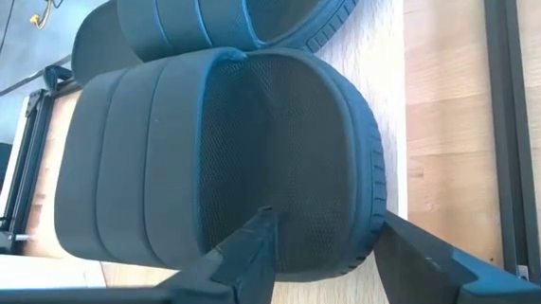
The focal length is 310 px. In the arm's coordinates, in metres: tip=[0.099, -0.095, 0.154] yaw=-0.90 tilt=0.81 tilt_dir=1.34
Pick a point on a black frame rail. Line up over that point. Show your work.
Black frame rail: pixel (510, 122)
Going straight down, the gripper lands at: (331, 221)
Offset right in the image ≈ 0.066 m
Offset up in the image ≈ 0.079 m
Image right, in the arm's axes = (cos(yaw), sin(yaw)) = (cos(-0.90), sin(-0.90)) = (0.622, -0.783)
Image up, in the arm's axes = (-sin(yaw), cos(yaw)) = (0.783, 0.622)
Move = offset right × image right + offset up × image up = 0.066 × (0.622, -0.783) + 0.079 × (0.783, 0.622) = (0.103, -0.003) m
Goal = tip + move = (0.099, -0.095) + (0.103, -0.003) = (0.202, -0.098) m
Distance to move = √(0.103² + (-0.003)²) = 0.103 m
Lined up already (within 0.02 m)? 0.103 ≥ 0.02, so no
